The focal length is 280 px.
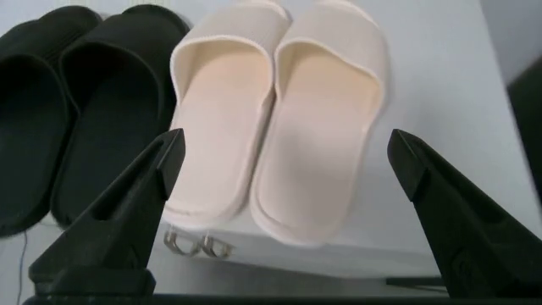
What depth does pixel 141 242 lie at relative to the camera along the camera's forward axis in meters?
0.083

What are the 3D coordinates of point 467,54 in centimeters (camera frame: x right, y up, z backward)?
(21.3, 10.5, -29.5)

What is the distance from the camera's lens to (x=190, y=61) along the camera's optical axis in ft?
0.846

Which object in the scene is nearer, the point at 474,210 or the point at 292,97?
the point at 474,210

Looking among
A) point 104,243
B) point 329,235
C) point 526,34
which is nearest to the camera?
point 104,243

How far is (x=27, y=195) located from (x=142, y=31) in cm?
16.9

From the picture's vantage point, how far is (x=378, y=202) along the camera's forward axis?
0.742 feet

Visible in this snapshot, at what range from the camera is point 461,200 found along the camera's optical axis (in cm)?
8.1

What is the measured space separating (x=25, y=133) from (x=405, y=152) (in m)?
0.313

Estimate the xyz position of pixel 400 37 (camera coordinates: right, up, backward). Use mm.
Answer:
(148, 129, -310)

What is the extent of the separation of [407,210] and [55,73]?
0.320m

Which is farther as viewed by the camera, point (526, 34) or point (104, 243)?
point (526, 34)

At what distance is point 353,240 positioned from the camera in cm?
22.1

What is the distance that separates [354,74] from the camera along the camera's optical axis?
0.864 ft

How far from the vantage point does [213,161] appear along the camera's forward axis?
23.5cm

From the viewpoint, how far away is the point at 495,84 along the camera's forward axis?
0.894 ft

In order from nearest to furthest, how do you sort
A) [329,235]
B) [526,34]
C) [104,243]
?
[104,243] < [329,235] < [526,34]

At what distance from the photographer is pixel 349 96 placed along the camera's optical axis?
10.29 inches

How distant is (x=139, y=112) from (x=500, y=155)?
12.92 inches

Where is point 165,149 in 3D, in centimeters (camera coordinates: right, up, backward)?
(-4.0, 0.1, -10.5)

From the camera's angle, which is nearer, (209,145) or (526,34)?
(209,145)

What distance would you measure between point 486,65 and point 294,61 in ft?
0.667

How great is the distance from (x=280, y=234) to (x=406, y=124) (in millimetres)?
157
